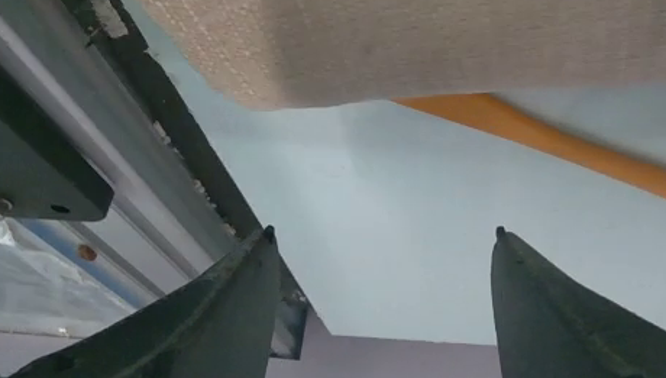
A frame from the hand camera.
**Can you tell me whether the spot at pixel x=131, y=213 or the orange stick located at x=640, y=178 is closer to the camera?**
orange stick located at x=640, y=178

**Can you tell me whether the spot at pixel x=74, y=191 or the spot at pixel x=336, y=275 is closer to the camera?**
spot at pixel x=74, y=191

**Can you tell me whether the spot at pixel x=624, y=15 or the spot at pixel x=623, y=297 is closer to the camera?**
spot at pixel x=624, y=15

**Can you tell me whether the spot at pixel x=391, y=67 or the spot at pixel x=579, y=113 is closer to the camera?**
spot at pixel x=391, y=67

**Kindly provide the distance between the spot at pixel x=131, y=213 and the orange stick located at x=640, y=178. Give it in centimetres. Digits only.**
17.7

